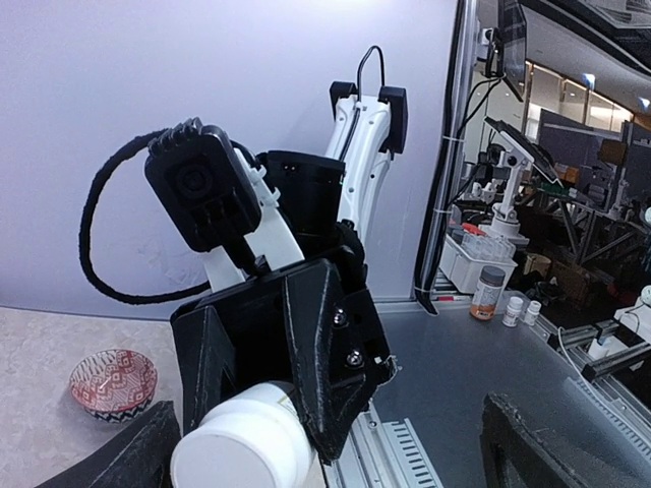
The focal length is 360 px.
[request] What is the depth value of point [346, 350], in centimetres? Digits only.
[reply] 14.8
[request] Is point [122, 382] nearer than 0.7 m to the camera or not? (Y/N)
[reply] Y
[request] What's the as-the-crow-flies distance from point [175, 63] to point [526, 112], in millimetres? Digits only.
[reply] 4352
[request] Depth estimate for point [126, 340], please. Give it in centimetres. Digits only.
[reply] 52.1
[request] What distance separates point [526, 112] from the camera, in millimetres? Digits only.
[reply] 3697
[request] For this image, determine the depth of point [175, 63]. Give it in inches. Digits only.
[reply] 20.4
